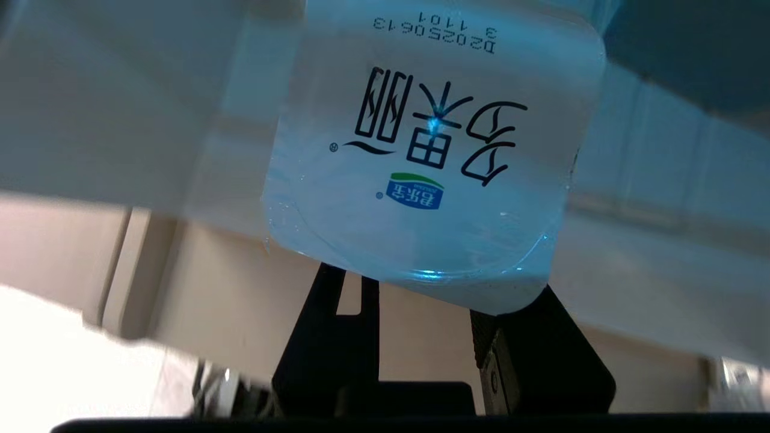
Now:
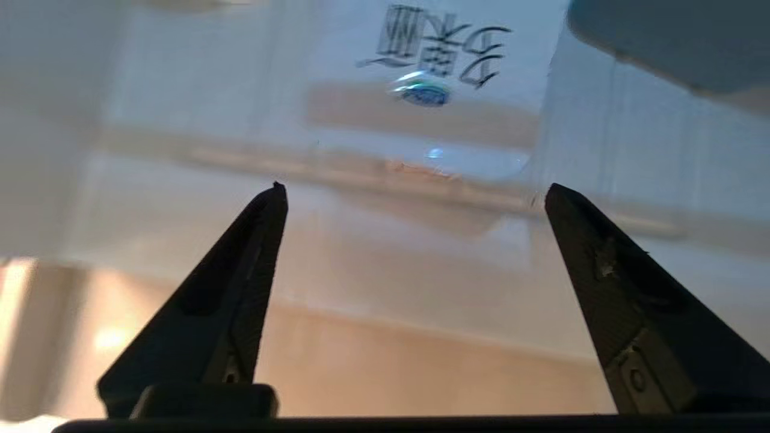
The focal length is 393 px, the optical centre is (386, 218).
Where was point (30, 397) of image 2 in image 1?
[140, 320]
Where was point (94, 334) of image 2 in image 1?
[189, 276]
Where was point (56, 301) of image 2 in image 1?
[162, 248]
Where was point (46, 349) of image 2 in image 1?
[153, 285]
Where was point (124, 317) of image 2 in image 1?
[213, 265]
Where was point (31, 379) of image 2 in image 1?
[142, 307]
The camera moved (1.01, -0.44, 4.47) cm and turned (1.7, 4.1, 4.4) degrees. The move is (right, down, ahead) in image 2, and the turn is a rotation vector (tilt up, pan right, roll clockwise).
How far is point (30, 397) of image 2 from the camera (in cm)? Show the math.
Match in image 1: (140, 320)
Lens distortion: small
Corrected for the turn = (140, 320) rotated by (-1.7, -4.1, -4.4) degrees = (106, 359)
Parallax in x = 106 - 30 = 76 px
Pixels from centre = 106 - 386 = -280 px
Depth = (focal length * move right - pixels from centre * move ahead) / parallax = (393 * 1.01 - (-280) * 4.47) / 76 = (396.93 - (-1251.6)) / 76 = 1648.53 / 76 = 21.7 cm
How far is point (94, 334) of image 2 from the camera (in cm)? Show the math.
Match in image 1: (189, 276)
Lens distortion: small
Corrected for the turn = (189, 276) rotated by (-1.7, -4.1, -4.4) degrees = (157, 307)
Parallax in x = 157 - 94 = 63 px
Pixels from centre = 157 - 386 = -229 px
Depth = (focal length * move right - pixels from centre * move ahead) / parallax = (393 * 1.01 - (-229) * 4.47) / 63 = (396.93 - (-1023.63)) / 63 = 1420.56 / 63 = 22.5 cm
